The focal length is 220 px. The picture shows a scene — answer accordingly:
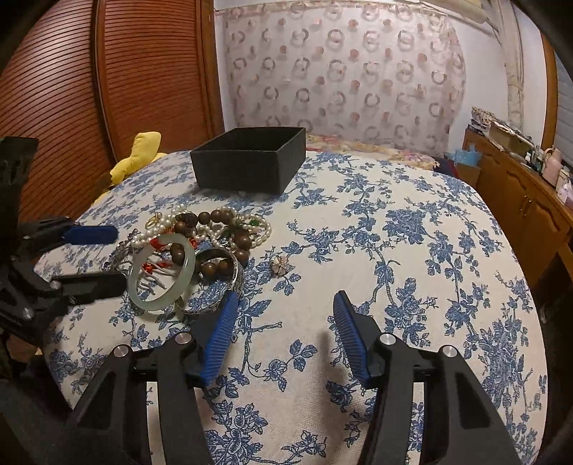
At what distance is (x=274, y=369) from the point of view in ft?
0.383

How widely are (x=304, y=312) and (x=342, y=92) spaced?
83.01 inches

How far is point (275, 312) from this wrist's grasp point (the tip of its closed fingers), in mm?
24

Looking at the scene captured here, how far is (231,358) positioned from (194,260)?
7.8 cm

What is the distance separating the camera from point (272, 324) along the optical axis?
141 mm

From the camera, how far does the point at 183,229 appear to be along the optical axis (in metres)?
0.196

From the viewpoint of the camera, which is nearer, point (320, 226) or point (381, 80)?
point (320, 226)

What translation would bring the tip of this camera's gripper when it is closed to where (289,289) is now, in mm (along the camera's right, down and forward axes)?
(2, -1, 33)

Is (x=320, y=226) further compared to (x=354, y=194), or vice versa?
(x=354, y=194)

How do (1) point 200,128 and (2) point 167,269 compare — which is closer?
(2) point 167,269

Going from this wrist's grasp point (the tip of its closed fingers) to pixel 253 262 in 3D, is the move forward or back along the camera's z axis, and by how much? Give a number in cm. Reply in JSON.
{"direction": "forward", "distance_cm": 5.6}

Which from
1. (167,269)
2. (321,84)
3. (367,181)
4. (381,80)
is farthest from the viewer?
(321,84)

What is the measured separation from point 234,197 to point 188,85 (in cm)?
120.0

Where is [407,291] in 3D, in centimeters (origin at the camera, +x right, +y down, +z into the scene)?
(9.5, 3.9, 15.1)

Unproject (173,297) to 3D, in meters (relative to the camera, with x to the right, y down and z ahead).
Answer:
(-0.080, 0.040, 0.140)

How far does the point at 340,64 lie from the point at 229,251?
211.3 cm

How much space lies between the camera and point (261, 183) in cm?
25.9

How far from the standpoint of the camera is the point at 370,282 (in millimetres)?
161

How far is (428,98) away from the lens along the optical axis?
133.4cm

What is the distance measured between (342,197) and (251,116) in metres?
2.241

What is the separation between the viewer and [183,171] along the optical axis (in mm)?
360

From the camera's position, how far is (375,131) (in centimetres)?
176.8

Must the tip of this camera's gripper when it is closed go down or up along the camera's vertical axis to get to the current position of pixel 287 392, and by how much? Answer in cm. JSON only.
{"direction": "down", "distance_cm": 5.0}

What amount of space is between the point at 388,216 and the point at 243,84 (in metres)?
2.315

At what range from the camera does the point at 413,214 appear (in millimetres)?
225

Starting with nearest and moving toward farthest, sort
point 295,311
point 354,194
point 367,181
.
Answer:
1. point 295,311
2. point 354,194
3. point 367,181

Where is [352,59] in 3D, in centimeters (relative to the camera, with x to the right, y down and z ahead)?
(59.7, -161.1, 138.2)
